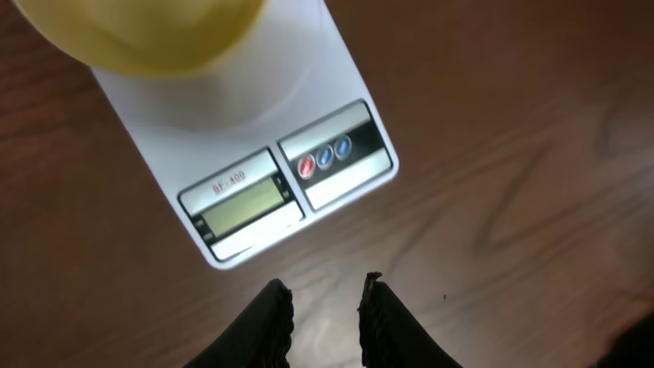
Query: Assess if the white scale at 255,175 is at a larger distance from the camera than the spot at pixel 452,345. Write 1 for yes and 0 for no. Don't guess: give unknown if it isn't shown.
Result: 0
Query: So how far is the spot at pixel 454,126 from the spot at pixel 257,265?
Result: Approx. 18.7 cm
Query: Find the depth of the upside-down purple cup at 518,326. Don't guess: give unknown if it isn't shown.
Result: unknown
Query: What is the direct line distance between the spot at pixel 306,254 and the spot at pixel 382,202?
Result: Approx. 7.0 cm
